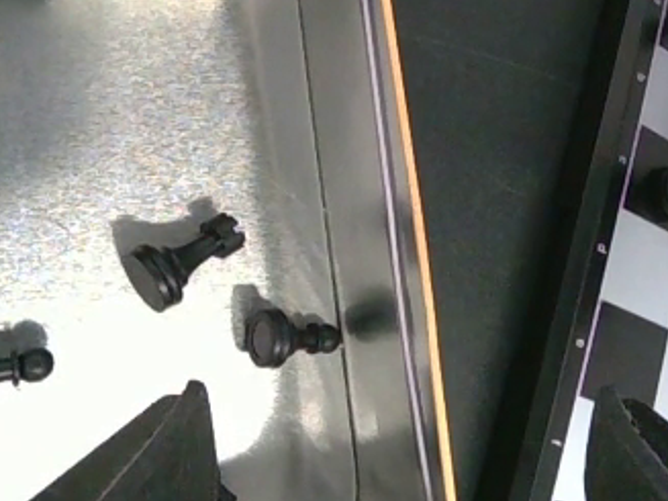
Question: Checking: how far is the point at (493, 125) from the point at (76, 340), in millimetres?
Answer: 143 millimetres

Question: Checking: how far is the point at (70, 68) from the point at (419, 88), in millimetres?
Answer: 104 millimetres

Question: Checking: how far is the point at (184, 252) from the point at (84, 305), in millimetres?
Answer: 28 millimetres

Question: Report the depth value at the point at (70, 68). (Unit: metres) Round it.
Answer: 0.20 metres

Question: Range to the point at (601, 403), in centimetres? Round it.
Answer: 9 centimetres

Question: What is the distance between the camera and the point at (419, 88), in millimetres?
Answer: 250 millimetres

